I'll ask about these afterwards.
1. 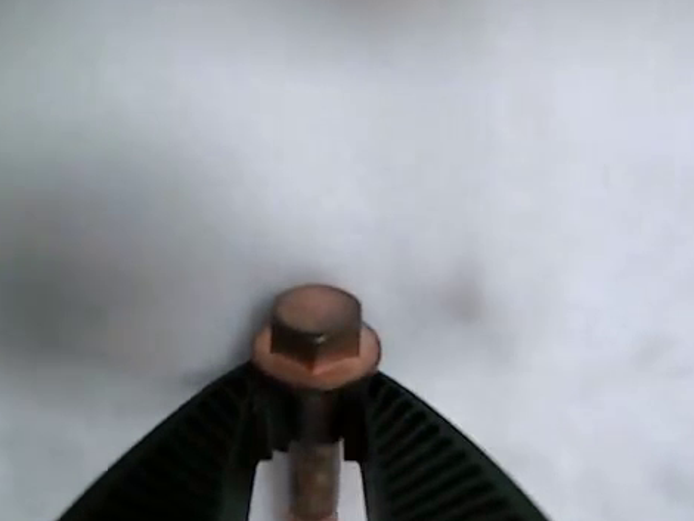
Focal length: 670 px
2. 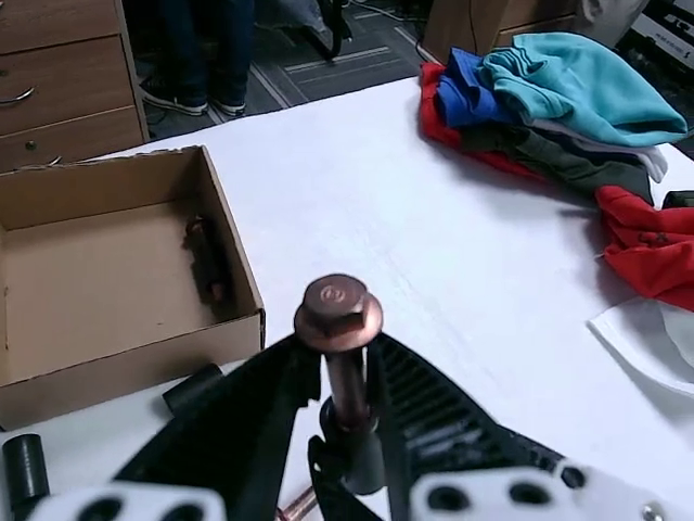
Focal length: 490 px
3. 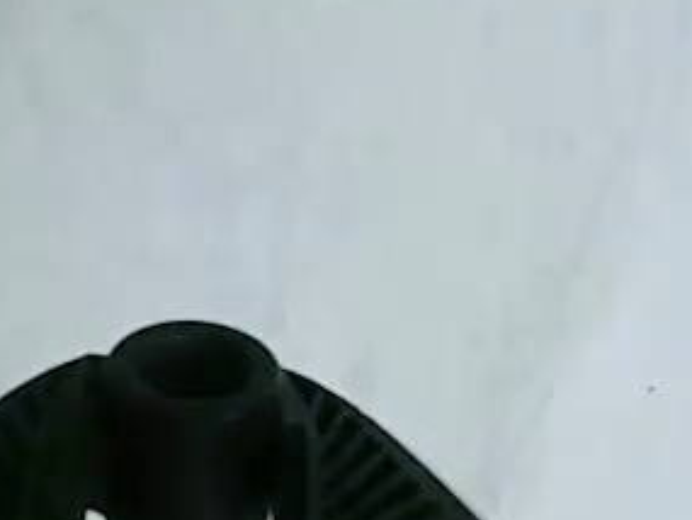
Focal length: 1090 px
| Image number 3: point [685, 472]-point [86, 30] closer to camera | point [86, 30] |
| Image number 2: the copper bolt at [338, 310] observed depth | 0.113m |
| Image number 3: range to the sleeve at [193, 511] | 0.125m |
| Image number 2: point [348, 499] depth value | 0.137m |
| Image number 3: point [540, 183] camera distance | 0.251m |
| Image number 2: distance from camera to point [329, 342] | 0.115m |
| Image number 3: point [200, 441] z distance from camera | 0.120m |
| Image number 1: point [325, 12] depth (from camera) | 0.096m |
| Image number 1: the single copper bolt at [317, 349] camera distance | 0.107m |
